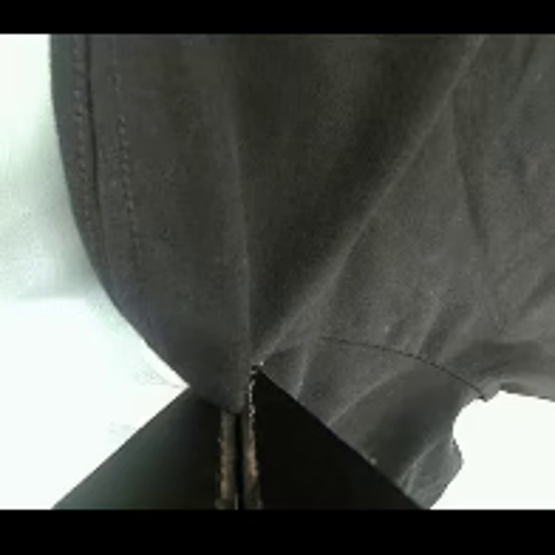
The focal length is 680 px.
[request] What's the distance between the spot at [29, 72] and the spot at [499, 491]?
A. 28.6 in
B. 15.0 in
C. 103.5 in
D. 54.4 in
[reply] B. 15.0 in
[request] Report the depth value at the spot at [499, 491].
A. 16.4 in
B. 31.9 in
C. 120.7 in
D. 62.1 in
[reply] A. 16.4 in
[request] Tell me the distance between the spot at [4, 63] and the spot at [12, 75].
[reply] 0.1 in
